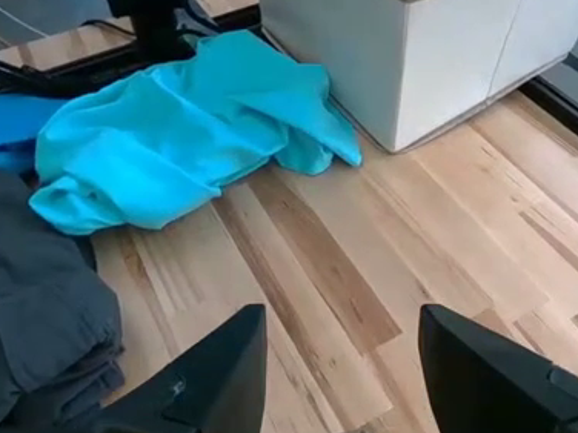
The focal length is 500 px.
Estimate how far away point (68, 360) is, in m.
0.348
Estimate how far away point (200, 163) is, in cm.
50.7
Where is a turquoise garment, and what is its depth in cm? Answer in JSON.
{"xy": [148, 143], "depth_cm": 50.0}
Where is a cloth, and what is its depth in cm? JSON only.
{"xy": [17, 304], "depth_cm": 37.3}
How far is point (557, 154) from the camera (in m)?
0.562
